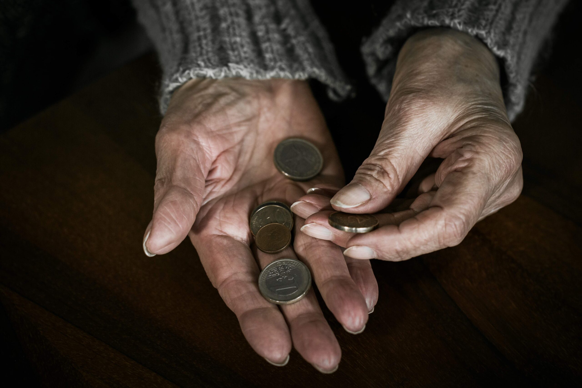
the spot at (113, 308) distance from lens - 245 mm
viewer distance to the coin at (284, 281) - 230 mm
measured depth of the gold-colored coin at (352, 222) - 223 mm
line length the gold-colored coin at (352, 222) to the spot at (551, 302) - 108 mm
the spot at (454, 94) depth (from camera) - 251 mm
distance camera to the spot at (442, 286) - 252 mm
